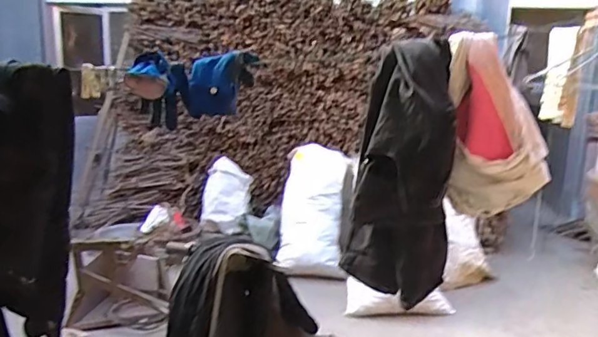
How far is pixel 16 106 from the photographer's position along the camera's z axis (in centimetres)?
93.1

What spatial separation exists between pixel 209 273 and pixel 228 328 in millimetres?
136

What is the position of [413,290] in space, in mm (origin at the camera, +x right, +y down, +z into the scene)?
(261, 279, 1085)

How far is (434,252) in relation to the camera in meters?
1.083

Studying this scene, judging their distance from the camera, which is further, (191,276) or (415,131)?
(191,276)

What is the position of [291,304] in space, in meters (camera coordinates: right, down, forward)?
(-0.017, 0.316, 1.113)

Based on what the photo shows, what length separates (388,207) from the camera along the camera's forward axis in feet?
2.948

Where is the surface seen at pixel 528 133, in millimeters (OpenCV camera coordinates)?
(427, -65, 886)

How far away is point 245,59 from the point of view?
100.6cm

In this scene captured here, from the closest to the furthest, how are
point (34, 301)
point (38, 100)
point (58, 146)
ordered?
point (38, 100)
point (58, 146)
point (34, 301)

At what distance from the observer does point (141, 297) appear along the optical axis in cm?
194.6

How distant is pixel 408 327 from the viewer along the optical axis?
2776 mm

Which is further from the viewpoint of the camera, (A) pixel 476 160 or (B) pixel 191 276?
(B) pixel 191 276

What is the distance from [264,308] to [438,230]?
427 mm

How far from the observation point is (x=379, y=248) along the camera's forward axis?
110.8cm

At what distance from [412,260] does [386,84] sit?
415 mm

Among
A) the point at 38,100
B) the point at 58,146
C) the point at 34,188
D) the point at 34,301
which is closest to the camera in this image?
the point at 38,100

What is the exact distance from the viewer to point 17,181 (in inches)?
43.61

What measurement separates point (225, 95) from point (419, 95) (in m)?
0.386

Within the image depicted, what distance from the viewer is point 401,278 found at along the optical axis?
1092mm

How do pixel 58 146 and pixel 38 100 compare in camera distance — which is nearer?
pixel 38 100

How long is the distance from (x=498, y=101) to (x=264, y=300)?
0.605 m

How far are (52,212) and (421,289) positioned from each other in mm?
935
